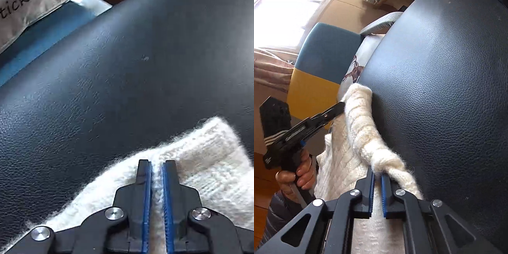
Of the white knitted sweater at pixel (217, 172) and the black leather tabletop at pixel (193, 49), the more distant from the viewpoint is the black leather tabletop.
The camera depth at point (242, 123) is 168 mm.
In this image, the depth of point (160, 235) is roughly 115 mm.
Point (236, 39) sits 211 mm from the camera.
distance from the black leather tabletop at pixel (193, 49) to the white knitted sweater at pixel (217, 172) is roughly 110 mm
From the look of it, point (58, 142) is 143 mm from the camera.
